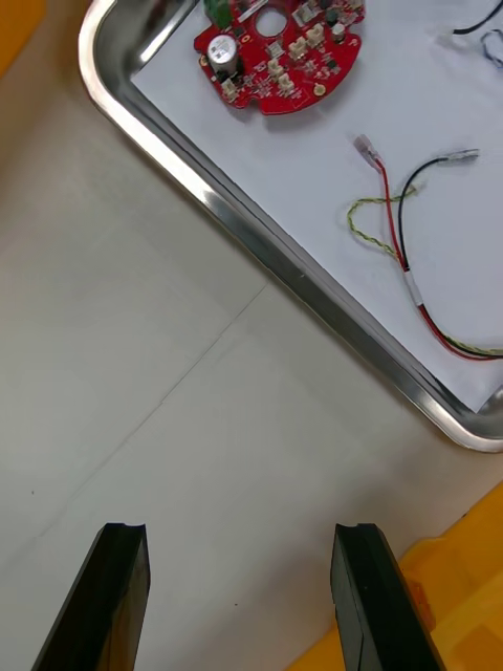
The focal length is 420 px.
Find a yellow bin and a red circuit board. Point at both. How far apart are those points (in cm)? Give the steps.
Yellow bin: at (458, 585), depth ≈ 24.3 cm
Red circuit board: at (316, 73), depth ≈ 23.0 cm
Gap in the image plane ≈ 30.8 cm
Depth gap = 24.3 - 23.0 = 1.3 cm
Straight-line distance = √(gap in the image plane² + depth gap²) = √(30.8² + 1.3²) = 30.8 cm
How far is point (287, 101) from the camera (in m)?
0.233
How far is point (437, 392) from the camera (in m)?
0.272
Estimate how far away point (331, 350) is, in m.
0.268
